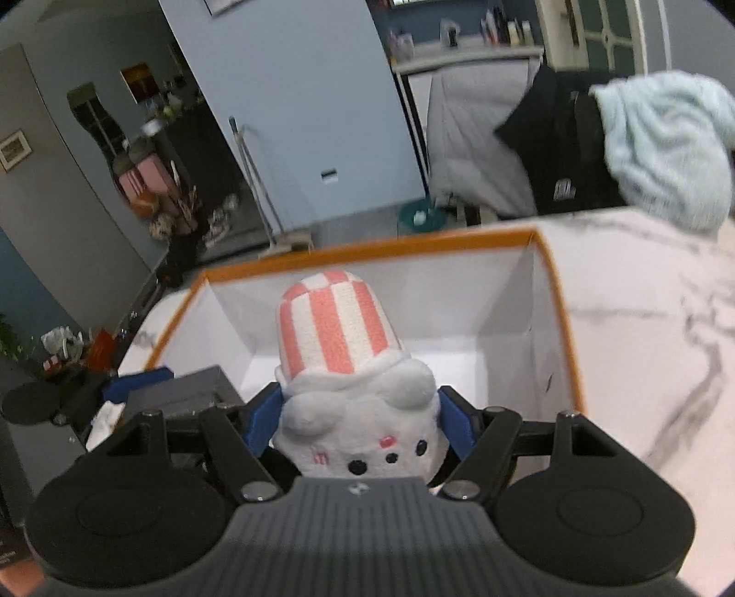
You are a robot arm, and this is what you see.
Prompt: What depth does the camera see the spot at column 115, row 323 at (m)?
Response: From where the picture was taken, the spot at column 115, row 323 is about 1.915 m away.

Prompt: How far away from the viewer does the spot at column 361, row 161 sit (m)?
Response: The estimated depth of the spot at column 361, row 161 from the camera is 1.652 m.

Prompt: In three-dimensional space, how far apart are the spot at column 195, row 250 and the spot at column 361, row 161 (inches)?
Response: The actual distance between the spot at column 195, row 250 and the spot at column 361, row 161 is close to 59.7 in.

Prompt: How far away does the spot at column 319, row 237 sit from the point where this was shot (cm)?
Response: The distance between the lens and the spot at column 319, row 237 is 191.7 cm.

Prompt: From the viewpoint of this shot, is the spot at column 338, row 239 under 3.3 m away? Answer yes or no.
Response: yes

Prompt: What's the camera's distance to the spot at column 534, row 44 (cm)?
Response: The spot at column 534, row 44 has a depth from the camera of 117.8 cm.

